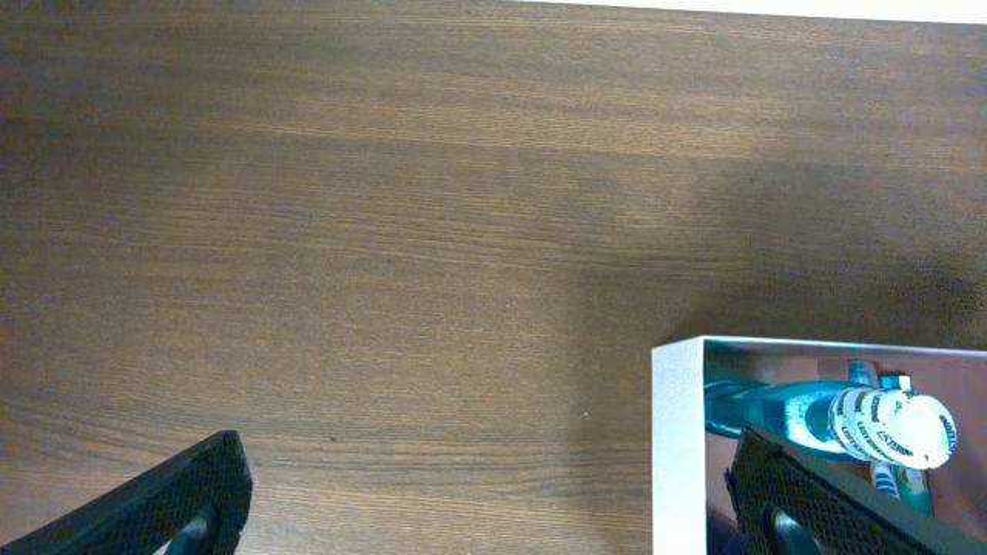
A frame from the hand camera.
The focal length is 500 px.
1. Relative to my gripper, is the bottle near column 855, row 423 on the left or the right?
Right
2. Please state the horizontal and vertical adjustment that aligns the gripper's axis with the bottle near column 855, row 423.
16.3 cm to the right; 8.5 cm down
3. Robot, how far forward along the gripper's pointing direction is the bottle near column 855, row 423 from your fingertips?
About 10.2 cm
